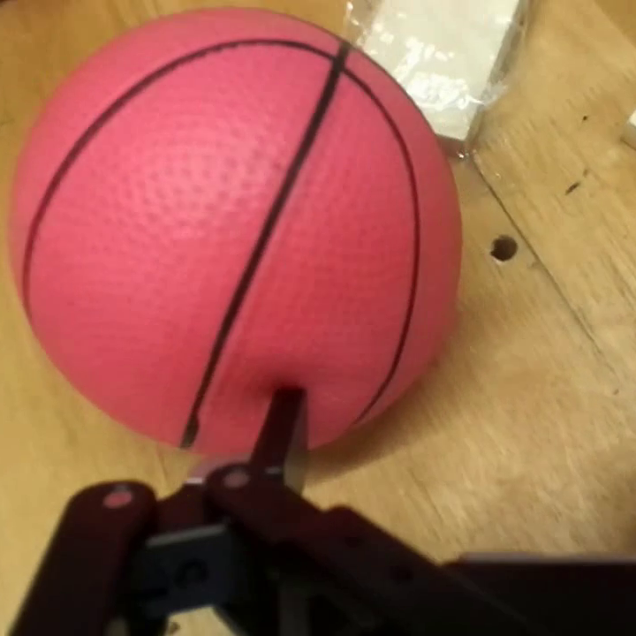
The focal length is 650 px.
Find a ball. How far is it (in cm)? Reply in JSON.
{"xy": [237, 228], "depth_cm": 13.6}
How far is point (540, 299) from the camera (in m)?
0.22
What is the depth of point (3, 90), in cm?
31.1
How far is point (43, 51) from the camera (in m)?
0.32
